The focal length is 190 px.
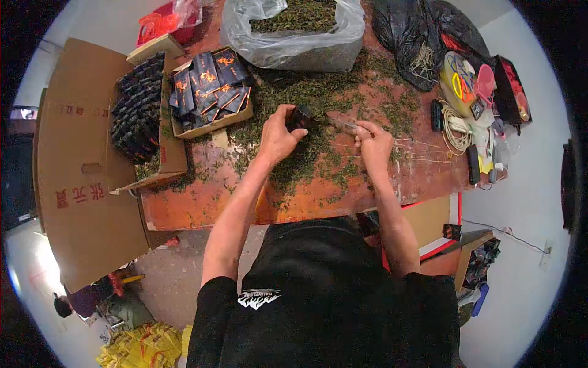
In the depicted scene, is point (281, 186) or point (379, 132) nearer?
point (379, 132)

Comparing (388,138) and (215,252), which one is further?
(388,138)

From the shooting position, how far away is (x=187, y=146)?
1.614 ft

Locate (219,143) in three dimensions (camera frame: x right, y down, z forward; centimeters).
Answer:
(-19.2, -11.7, 48.6)

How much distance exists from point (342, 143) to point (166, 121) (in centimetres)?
47.9

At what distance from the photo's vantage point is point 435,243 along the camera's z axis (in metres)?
0.749

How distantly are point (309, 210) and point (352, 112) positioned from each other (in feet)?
0.994

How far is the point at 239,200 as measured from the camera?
34.2 centimetres

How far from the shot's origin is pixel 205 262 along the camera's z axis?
11.89 inches

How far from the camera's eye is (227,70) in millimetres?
381

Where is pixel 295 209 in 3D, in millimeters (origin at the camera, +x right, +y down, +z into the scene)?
(18, 66, 515)

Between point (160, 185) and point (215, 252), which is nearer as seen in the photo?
point (215, 252)

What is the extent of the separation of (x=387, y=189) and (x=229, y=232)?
321 millimetres

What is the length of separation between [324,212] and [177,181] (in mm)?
449

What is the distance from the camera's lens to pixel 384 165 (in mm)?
345

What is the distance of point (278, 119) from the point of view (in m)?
0.373

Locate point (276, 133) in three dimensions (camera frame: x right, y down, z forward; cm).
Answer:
(-2.5, -10.4, 36.8)

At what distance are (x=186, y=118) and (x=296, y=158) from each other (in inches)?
13.33

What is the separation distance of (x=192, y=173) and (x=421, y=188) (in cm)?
72.2

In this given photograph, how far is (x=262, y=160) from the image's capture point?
363 millimetres

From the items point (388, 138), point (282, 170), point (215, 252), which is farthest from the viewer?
point (282, 170)

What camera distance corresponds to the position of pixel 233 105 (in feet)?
1.301

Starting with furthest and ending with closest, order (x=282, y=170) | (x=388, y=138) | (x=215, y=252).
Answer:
(x=282, y=170) > (x=388, y=138) > (x=215, y=252)
